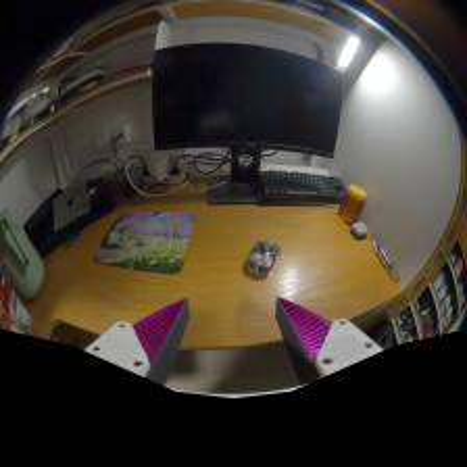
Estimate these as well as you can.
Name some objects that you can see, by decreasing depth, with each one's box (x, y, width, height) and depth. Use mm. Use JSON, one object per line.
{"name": "white power adapter", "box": [146, 150, 40, 33], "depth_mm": 569}
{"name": "black keyboard", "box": [259, 171, 85, 33], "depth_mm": 564}
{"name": "orange bottle", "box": [338, 186, 29, 39], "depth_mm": 481}
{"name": "small white round object", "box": [350, 223, 17, 17], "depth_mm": 475}
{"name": "floral mouse pad", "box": [94, 211, 102, 62], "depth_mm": 437}
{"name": "black computer monitor", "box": [152, 44, 190, 158], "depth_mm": 383}
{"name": "computer mouse", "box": [246, 240, 33, 35], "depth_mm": 381}

